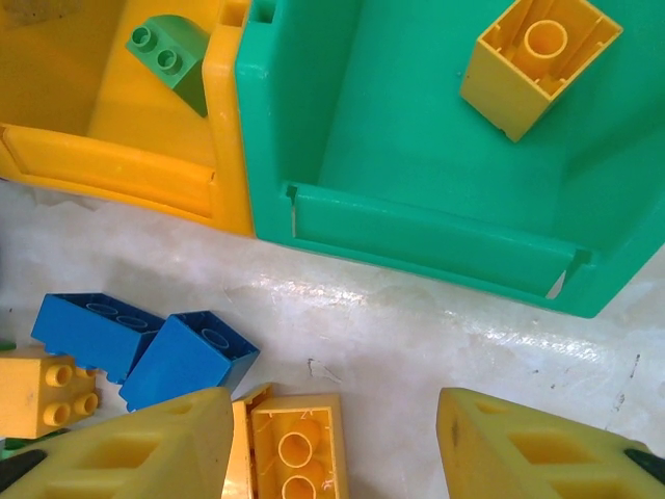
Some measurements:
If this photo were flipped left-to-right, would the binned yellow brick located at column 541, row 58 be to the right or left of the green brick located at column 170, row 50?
left
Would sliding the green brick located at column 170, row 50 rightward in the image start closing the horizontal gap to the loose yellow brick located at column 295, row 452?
yes
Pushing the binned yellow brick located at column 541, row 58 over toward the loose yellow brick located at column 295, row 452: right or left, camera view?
left
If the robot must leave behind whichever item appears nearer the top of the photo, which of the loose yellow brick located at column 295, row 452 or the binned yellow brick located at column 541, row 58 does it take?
the loose yellow brick
